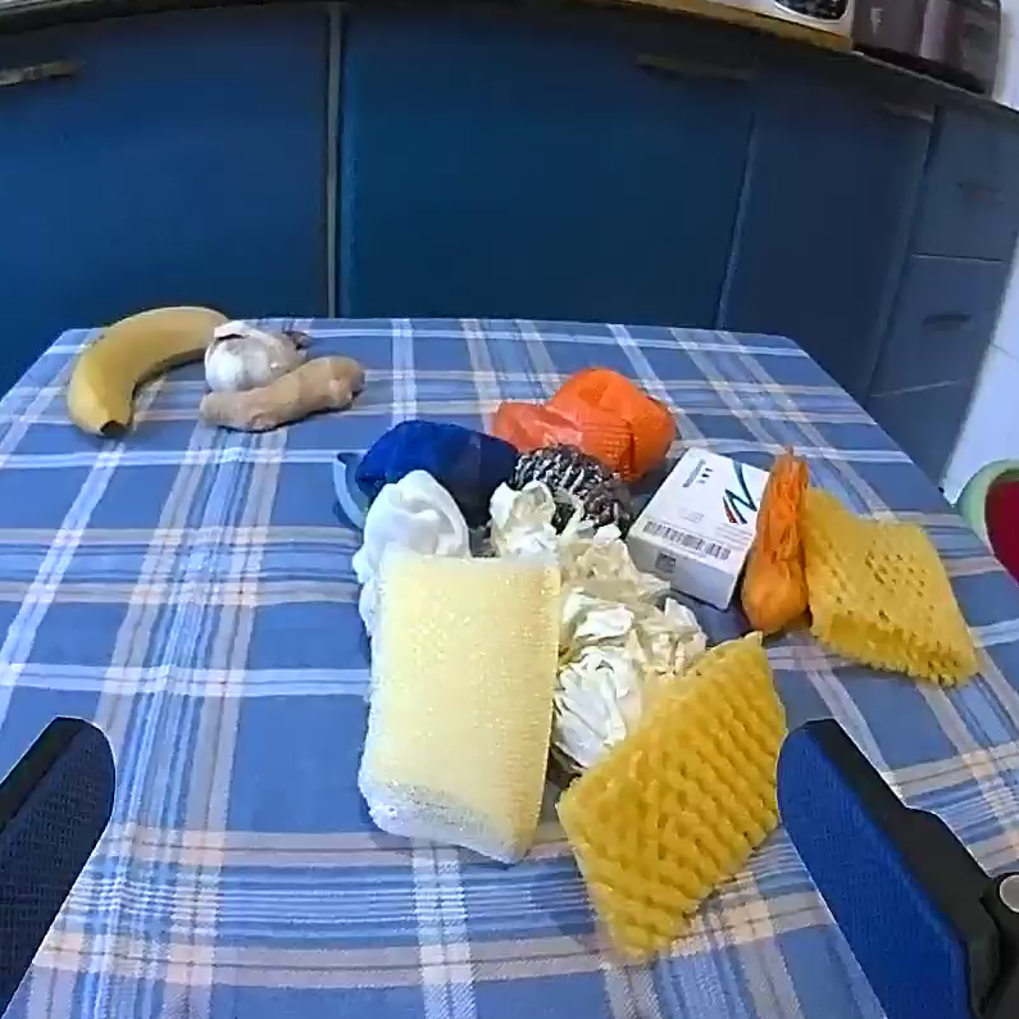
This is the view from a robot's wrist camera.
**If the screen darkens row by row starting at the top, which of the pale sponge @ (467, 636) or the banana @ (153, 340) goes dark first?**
the banana

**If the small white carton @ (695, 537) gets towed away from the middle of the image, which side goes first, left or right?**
right

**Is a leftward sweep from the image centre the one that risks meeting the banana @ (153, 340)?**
yes

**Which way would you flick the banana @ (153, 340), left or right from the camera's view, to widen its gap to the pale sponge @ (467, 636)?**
left

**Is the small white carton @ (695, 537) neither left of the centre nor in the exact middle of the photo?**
yes

